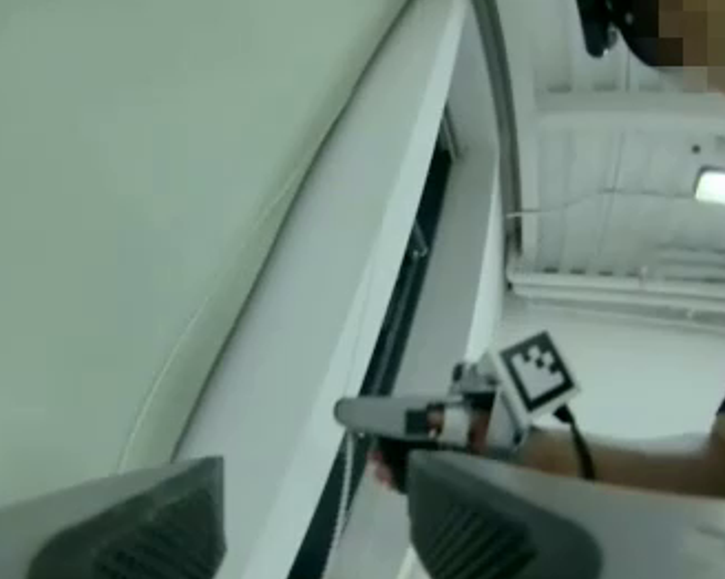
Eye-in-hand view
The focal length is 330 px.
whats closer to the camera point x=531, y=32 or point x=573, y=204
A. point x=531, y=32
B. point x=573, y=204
A. point x=531, y=32
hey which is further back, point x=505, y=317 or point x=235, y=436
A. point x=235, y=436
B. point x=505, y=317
B. point x=505, y=317
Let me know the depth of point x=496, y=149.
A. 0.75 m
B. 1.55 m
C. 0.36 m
B. 1.55 m
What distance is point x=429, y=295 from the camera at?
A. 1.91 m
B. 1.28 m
B. 1.28 m
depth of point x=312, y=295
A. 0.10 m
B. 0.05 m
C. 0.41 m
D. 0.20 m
C. 0.41 m
